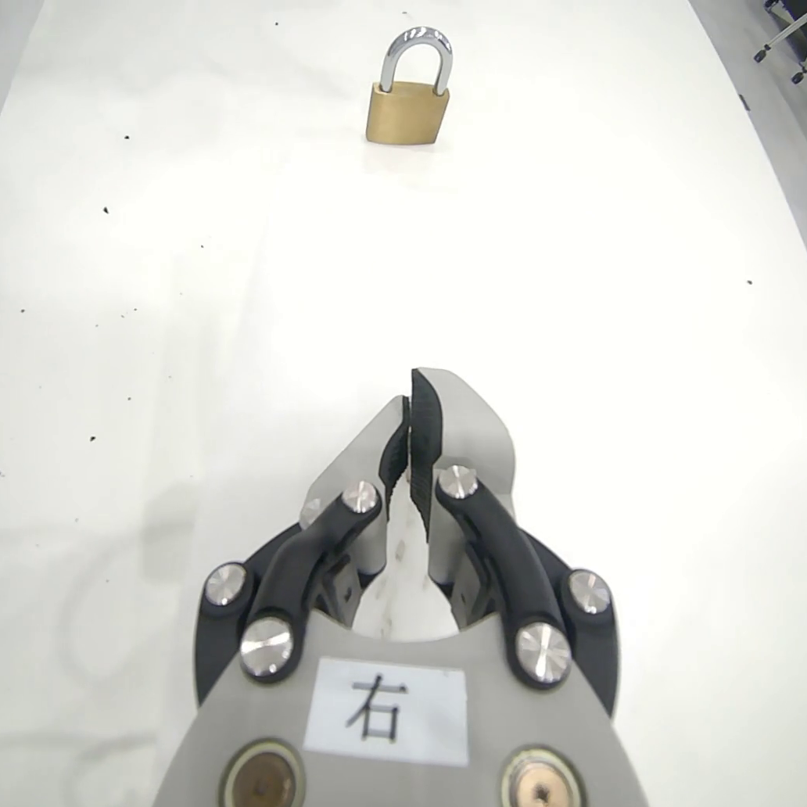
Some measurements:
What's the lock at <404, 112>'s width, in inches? about 1.6 in
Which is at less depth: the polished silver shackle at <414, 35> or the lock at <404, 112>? the polished silver shackle
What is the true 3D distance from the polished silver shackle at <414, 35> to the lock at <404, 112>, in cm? about 3.6 cm
